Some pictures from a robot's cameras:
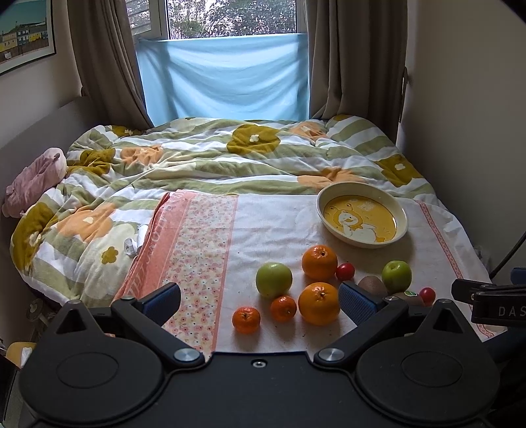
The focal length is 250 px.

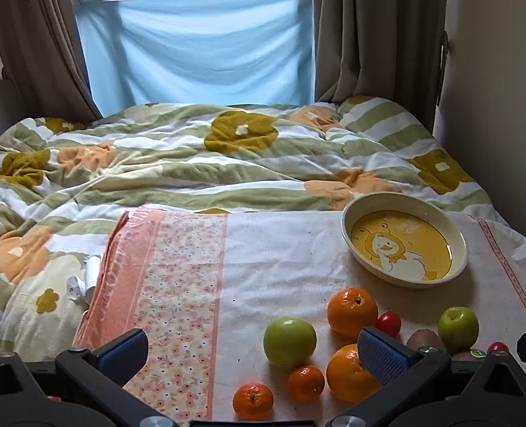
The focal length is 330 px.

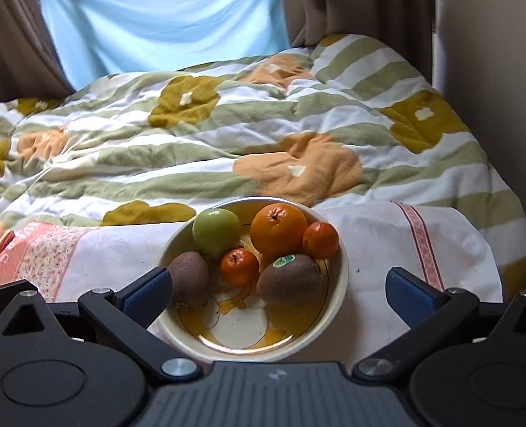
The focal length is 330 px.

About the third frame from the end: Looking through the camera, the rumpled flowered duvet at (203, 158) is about 1071 millimetres away.
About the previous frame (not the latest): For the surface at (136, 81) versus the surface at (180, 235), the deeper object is the surface at (136, 81).
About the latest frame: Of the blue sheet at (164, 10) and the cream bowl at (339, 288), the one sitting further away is the blue sheet.
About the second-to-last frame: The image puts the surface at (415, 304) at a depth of 376 millimetres.
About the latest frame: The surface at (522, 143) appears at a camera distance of 711 millimetres.
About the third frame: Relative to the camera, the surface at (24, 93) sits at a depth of 1312 millimetres.
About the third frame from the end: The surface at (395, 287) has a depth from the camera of 334 millimetres.
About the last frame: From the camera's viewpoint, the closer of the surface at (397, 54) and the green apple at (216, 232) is the green apple at (216, 232).
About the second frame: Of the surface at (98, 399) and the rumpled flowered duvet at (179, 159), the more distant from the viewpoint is the rumpled flowered duvet at (179, 159).
